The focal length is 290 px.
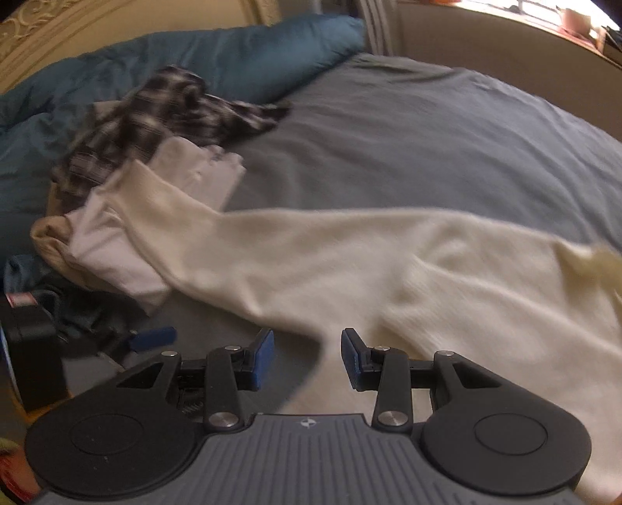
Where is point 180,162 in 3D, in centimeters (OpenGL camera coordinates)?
(-20.4, 17.1, -41.0)

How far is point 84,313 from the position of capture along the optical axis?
0.317 meters

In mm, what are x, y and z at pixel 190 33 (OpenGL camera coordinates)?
(-355, 709, -600)

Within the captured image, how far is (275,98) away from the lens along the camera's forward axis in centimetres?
59.3

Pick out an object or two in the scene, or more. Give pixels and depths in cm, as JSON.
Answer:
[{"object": "plaid garment", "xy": [163, 113], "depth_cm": 36.3}, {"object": "blue pillow", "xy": [241, 58], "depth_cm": 53.5}]

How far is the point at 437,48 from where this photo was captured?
102.0 centimetres

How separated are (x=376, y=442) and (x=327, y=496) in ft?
0.058

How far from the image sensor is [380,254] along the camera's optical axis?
311 mm

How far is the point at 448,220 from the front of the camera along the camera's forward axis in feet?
0.997

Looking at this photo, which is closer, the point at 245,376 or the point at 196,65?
the point at 245,376

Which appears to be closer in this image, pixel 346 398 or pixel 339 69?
pixel 346 398

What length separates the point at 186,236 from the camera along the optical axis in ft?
1.300

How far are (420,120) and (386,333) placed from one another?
0.414m

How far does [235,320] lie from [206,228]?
0.163m

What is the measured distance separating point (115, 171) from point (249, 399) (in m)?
0.369

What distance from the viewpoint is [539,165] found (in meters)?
0.342

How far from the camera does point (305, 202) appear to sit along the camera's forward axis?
1.300ft

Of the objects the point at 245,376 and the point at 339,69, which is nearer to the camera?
the point at 245,376
